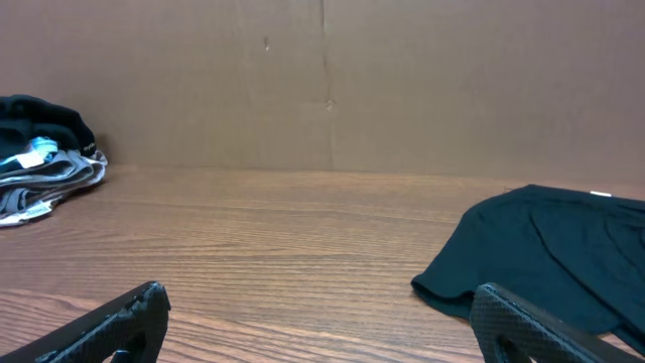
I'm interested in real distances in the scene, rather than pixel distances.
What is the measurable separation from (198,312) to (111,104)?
543 millimetres

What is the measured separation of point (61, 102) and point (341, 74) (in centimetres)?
60.5

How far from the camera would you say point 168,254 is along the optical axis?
0.429 metres

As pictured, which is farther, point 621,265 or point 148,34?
point 148,34

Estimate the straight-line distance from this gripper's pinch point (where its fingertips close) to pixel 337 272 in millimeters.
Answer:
296

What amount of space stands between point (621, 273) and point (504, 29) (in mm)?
358

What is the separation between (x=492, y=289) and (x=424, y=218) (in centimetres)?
40.7

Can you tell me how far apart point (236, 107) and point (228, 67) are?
0.074 meters

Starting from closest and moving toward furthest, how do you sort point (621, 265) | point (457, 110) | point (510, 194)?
point (621, 265) → point (510, 194) → point (457, 110)

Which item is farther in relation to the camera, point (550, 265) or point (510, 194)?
point (510, 194)

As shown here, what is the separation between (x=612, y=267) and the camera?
0.354m

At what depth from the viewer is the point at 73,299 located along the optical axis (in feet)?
1.182

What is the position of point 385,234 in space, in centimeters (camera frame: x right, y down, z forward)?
(9.0, 7.4, 44.6)

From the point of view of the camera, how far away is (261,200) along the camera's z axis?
1.815 ft

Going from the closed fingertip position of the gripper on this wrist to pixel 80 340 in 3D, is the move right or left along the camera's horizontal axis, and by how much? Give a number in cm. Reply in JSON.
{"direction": "left", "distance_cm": 4.6}

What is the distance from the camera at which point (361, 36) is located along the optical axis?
1.738 feet

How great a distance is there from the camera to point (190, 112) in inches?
25.51

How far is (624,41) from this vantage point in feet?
1.527

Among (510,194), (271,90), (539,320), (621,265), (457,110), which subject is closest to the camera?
(539,320)

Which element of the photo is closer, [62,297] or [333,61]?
[62,297]

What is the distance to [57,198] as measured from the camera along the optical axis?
569 millimetres

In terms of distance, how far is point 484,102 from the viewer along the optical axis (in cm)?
53.9

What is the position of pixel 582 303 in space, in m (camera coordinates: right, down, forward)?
(0.252, 0.118, 0.311)

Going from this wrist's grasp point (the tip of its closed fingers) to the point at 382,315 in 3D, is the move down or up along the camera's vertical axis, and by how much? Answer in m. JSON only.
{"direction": "down", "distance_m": 0.099}

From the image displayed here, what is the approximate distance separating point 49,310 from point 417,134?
567 mm

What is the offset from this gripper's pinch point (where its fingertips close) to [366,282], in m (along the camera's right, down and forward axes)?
(0.052, 0.080, 0.270)

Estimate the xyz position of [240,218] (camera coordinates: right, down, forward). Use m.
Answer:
(-0.122, 0.059, 0.504)
